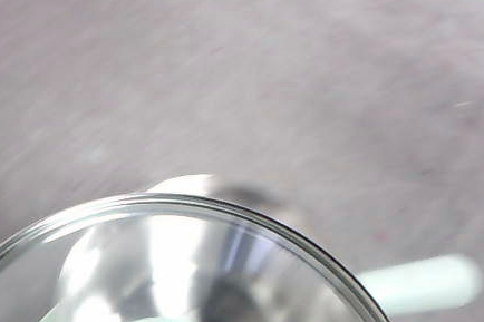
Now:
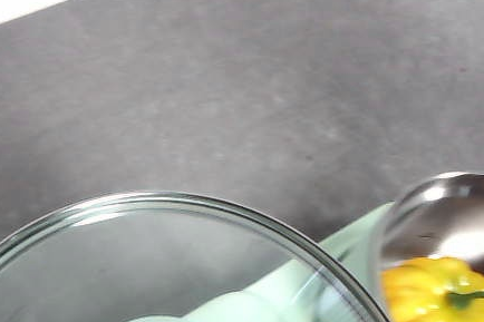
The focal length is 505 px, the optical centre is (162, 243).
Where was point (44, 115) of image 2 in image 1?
out of view
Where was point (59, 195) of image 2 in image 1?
out of view
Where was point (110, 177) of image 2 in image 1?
out of view
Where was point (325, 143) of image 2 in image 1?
[94, 165]
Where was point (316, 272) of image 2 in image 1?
moved
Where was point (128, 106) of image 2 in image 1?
out of view
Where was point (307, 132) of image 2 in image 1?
[74, 158]
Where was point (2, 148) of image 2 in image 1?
out of view
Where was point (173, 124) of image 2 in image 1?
out of view
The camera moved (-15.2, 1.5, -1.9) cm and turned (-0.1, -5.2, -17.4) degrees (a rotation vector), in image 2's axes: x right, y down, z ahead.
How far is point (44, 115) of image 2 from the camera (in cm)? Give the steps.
Same point in image 1: out of view, so can't triangulate
Depth ≈ 47.3 cm
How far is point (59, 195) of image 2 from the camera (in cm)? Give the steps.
Same point in image 1: out of view, so can't triangulate
Depth ≈ 43.7 cm
